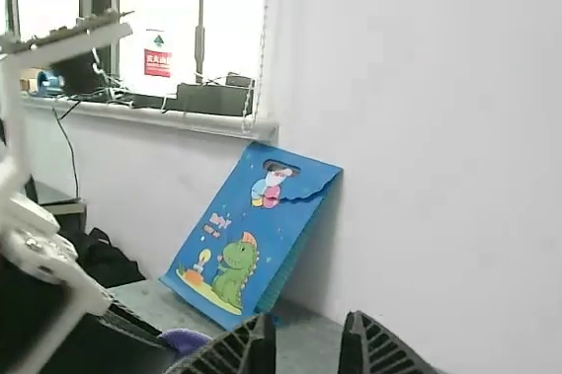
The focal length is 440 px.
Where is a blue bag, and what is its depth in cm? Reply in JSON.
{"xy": [255, 237], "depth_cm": 59.2}
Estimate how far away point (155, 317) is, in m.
0.584
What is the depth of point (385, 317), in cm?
56.5
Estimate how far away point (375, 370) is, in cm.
9.7
